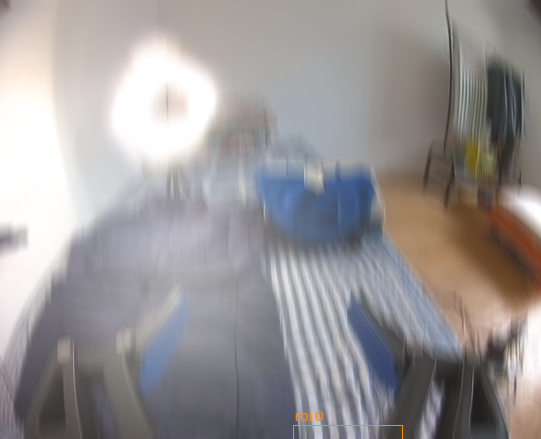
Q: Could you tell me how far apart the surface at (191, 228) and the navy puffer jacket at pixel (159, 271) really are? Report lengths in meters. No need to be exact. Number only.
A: 0.16
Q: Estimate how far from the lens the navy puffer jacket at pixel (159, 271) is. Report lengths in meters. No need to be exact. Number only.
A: 0.46
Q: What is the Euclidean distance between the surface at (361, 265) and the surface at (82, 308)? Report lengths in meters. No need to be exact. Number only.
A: 0.61
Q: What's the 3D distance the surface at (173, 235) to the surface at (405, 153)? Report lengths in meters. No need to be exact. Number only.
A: 2.05
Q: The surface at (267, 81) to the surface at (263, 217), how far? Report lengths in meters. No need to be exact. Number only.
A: 1.34
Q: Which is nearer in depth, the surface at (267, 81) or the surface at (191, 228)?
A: surface at (191, 228)
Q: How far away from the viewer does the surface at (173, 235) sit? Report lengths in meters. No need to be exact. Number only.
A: 0.58
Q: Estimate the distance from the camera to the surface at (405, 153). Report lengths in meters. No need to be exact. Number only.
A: 1.83
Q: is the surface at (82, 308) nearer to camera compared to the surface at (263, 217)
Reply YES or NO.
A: YES
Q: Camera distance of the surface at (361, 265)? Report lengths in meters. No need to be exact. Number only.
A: 0.49
